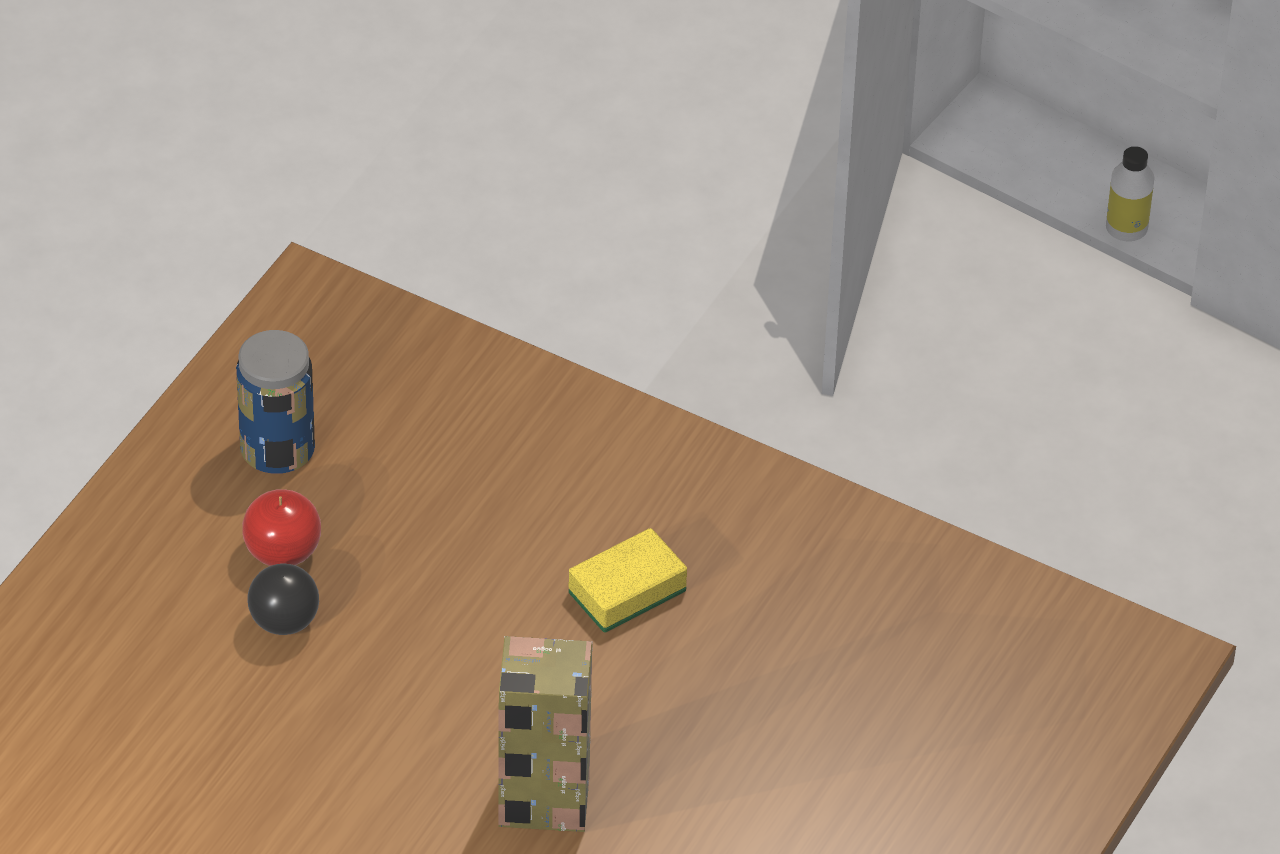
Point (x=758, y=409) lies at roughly 6.5 metres from the camera.
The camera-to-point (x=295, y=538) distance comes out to 5.1 metres.
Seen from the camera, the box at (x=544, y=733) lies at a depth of 4.9 metres.
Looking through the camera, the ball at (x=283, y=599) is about 5.1 metres away.
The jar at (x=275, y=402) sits 5.2 metres from the camera.
